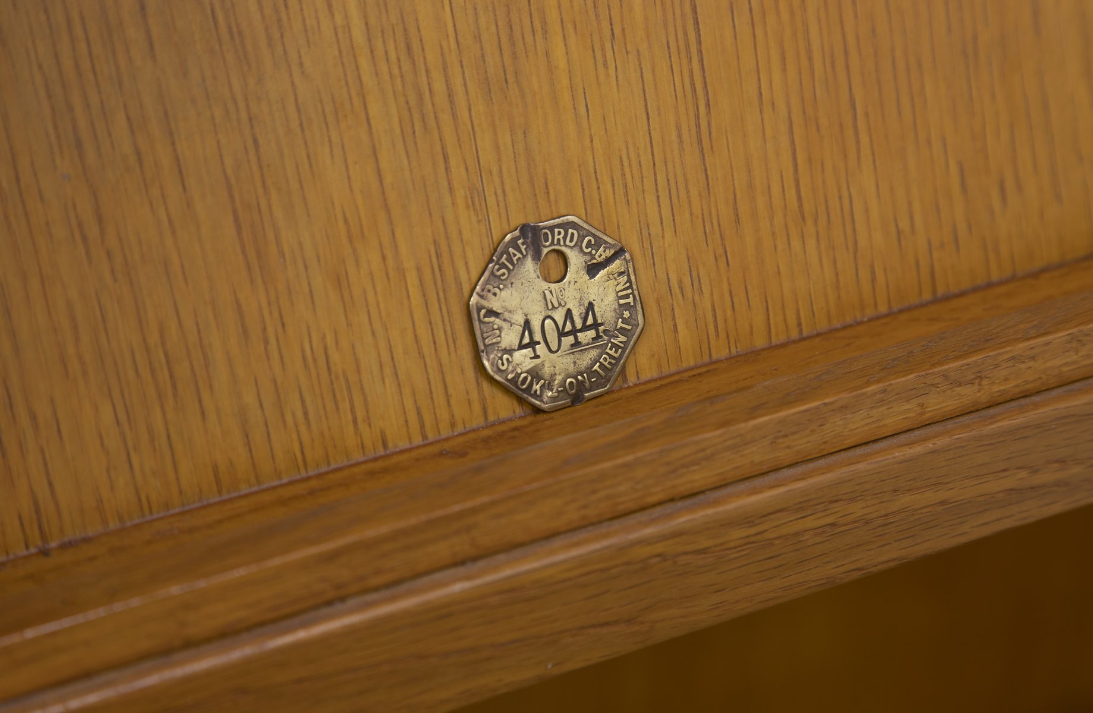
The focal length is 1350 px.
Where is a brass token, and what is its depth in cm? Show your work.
Location: (557, 314)
Endpoints: (542, 407), (570, 215)
Apparent size = √((570 - 542)² + (407 - 215)²) = 194 px
Actual size ≈ 3.8 cm
Distance from the camera = focal length × actual size / apparent size = 1350 × 3.8 / 194 = 26.4 cm
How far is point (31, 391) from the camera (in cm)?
24.1
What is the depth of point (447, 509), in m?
0.232
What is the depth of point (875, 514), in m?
0.256
